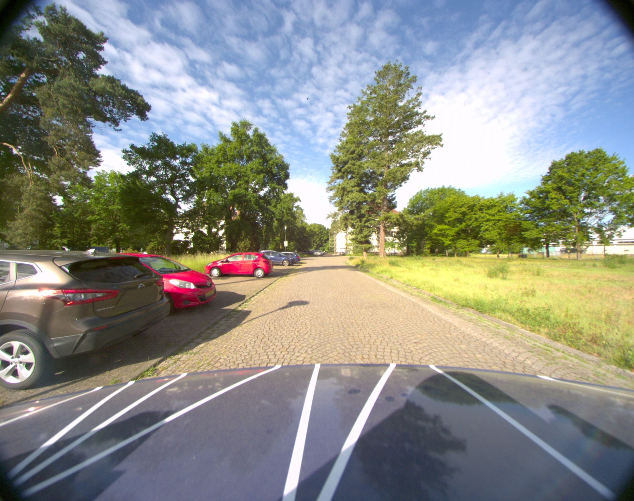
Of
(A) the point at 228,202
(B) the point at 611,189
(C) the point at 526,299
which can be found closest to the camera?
(C) the point at 526,299

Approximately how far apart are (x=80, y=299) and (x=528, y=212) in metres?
36.5

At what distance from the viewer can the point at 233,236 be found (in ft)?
129

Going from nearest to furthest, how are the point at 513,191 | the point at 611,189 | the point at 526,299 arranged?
the point at 526,299
the point at 611,189
the point at 513,191

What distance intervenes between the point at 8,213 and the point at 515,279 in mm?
38189

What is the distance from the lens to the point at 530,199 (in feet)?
89.4

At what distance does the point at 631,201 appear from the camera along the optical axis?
1920 cm

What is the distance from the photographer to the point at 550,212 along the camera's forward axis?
85.5 ft

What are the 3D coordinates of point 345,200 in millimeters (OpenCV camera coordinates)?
(4136, -7906, 33862)

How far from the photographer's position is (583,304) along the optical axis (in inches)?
251

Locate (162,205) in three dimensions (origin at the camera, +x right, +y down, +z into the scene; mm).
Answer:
(-18147, -5519, 25996)

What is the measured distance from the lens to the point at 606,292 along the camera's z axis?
8.35m

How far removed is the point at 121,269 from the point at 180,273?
330 centimetres

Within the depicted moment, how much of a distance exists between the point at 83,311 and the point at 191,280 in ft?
11.2

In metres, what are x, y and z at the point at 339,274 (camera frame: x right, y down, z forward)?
(1.47, 1.45, 15.31)

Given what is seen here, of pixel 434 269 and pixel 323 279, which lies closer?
pixel 323 279

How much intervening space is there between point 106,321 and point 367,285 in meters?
9.37

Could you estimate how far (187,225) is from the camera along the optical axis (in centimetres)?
3628

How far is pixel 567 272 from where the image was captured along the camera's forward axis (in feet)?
46.0

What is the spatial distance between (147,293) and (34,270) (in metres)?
1.22

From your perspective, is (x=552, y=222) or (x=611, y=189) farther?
(x=552, y=222)

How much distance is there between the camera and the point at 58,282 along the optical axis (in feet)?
8.91

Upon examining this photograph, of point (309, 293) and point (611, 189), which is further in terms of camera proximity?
point (611, 189)
